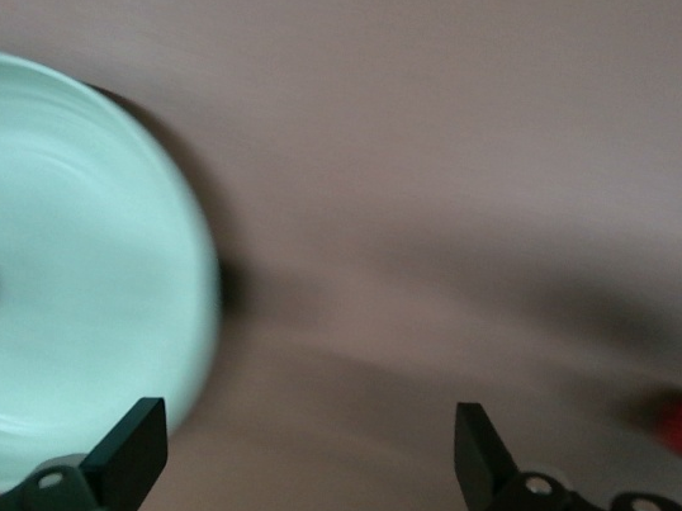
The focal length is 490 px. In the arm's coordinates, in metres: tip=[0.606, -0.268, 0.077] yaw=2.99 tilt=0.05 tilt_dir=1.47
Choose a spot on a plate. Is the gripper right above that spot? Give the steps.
Plate: at (74, 251)
Where the gripper would land: (321, 347)
Offset right in the picture ~ -0.115 m
Offset up in the picture ~ 0.050 m
Picture right, in the arm's axes = (cos(yaw), sin(yaw)) = (cos(2.99), sin(2.99)) = (-0.989, 0.151)
Picture up, in the arm's axes = (-sin(yaw), cos(yaw)) = (-0.151, -0.989)
Move = offset right * picture right + offset up * picture up = -0.115 * (-0.989, 0.151) + 0.050 * (-0.151, -0.989) = (0.106, -0.067) m
Goal = tip + move = (0.606, -0.268) + (0.106, -0.067) = (0.712, -0.335) m
Length of the move = sqrt(0.106**2 + (-0.067)**2) = 0.125 m
Lined up (within 0.02 m)? 0.125 >= 0.02, so no
